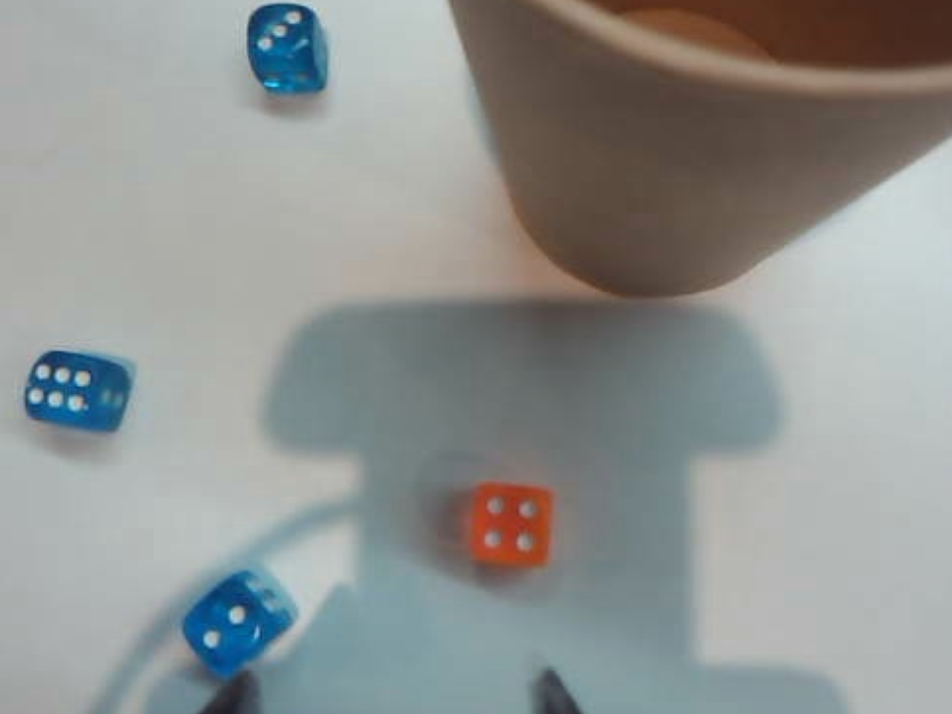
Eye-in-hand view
**Question:** I'm wondering whether the orange die is less wide than 3 cm. Answer in JSON.
**Answer:** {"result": true}

**Question:** How far into the scene is the orange die, counting from the camera (cm)? No need to be exact. Answer in JSON.
**Answer:** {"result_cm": 13}

